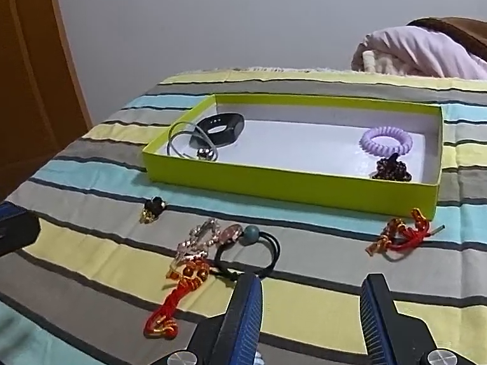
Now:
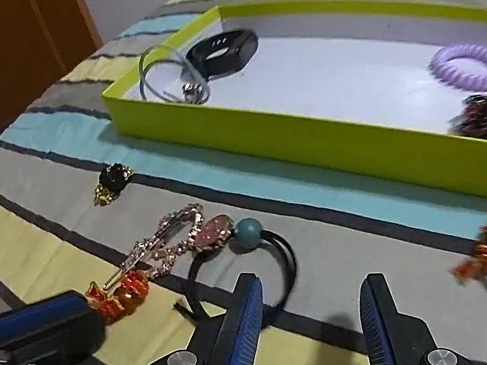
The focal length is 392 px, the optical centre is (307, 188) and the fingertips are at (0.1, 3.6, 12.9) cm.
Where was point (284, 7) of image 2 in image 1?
[262, 98]
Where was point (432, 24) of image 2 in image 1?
[364, 112]
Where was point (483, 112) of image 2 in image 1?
[386, 167]
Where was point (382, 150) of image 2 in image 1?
[327, 188]
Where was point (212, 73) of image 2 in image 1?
[216, 143]
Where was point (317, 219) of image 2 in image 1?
[290, 227]
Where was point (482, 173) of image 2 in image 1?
[385, 200]
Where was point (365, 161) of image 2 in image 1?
[317, 195]
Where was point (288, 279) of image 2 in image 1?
[274, 257]
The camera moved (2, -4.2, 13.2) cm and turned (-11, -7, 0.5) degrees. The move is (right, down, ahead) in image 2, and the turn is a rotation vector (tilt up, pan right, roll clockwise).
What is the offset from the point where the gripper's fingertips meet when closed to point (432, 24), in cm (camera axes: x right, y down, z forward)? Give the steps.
Match in image 1: (364, 112)
Lens distortion: too large to triangulate
Depth: about 26.1 cm
Right of the camera: about 9.2 cm
Down from the camera: about -12.1 cm
From the fingertips = (right, down, depth) - fingertips = (9.2, -12.1, 26.1) - (0.1, 3.6, 12.9) = (9.1, -15.7, 13.2) cm
Is that point where the fingertips would close? no
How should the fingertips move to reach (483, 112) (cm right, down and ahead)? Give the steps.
Match in image 1: (386, 167)
Lens distortion: too large to triangulate
Depth: about 17.9 cm
Right of the camera: about 8.8 cm
Down from the camera: about -3.8 cm
From the fingertips = (right, down, depth) - fingertips = (8.8, -3.8, 17.9) - (0.1, 3.6, 12.9) = (8.7, -7.4, 5.0) cm
Is that point where the fingertips would close? no
